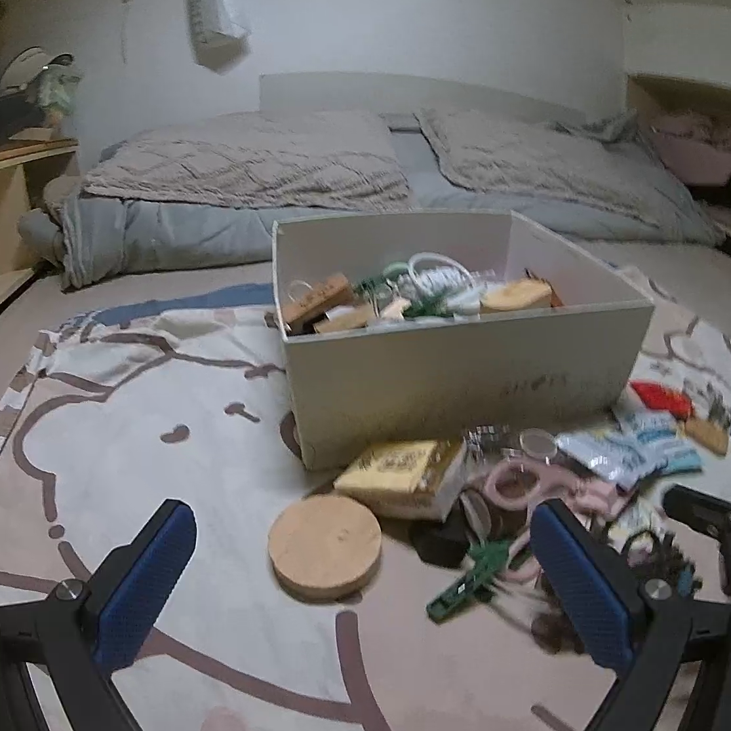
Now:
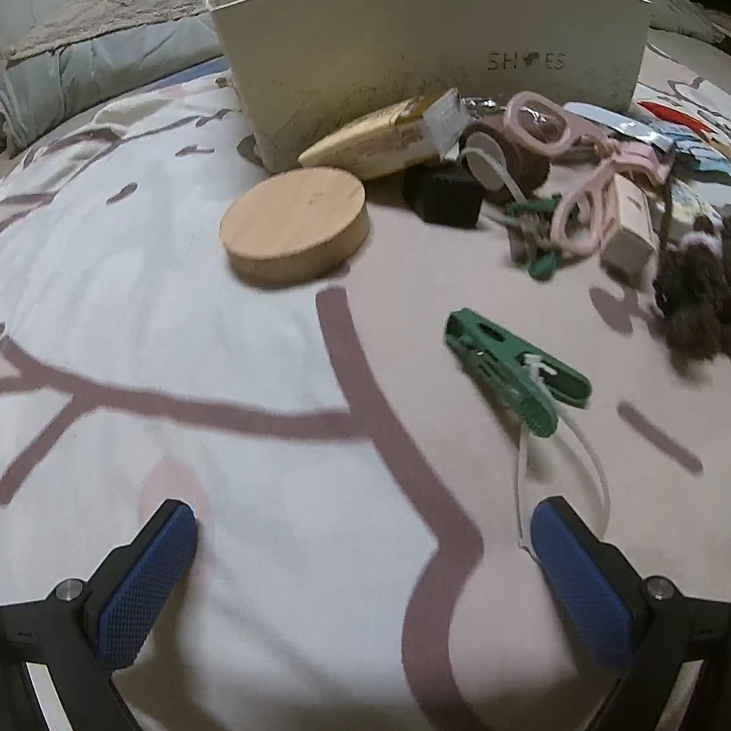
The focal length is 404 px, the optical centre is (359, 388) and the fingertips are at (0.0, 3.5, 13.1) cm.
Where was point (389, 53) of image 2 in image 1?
[419, 388]
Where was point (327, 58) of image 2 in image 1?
[371, 394]
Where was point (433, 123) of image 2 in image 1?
[442, 494]
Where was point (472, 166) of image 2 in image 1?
[466, 514]
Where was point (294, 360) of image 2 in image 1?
[315, 661]
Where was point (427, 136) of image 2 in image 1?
[435, 505]
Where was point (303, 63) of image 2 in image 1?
[351, 397]
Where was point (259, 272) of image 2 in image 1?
[296, 588]
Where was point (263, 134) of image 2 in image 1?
[307, 441]
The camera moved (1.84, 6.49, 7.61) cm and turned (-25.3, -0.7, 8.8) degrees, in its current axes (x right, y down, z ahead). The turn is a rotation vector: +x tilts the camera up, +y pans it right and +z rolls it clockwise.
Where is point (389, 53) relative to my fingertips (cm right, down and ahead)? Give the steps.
Match in image 1: (419, 388)
Lens distortion: too large to triangulate
Depth by eye ≈ 16.2 cm
Right of the camera ≈ 1.6 cm
Down from the camera ≈ -18.2 cm
From the fingertips = (right, down, depth) - fingertips = (1.6, -18.2, 16.2) - (0.0, 3.5, 13.1) = (1.6, -21.7, 3.1) cm
Between the fingers? no
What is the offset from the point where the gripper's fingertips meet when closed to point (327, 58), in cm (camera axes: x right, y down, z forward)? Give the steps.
Match in image 1: (371, 394)
Lens distortion: too large to triangulate
Depth by eye ≈ 15.7 cm
Right of the camera ≈ -1.7 cm
Down from the camera ≈ -17.2 cm
From the fingertips = (right, down, depth) - fingertips = (-1.7, -17.2, 15.7) - (0.0, 3.5, 13.1) = (-1.7, -20.7, 2.6) cm
Between the fingers? no
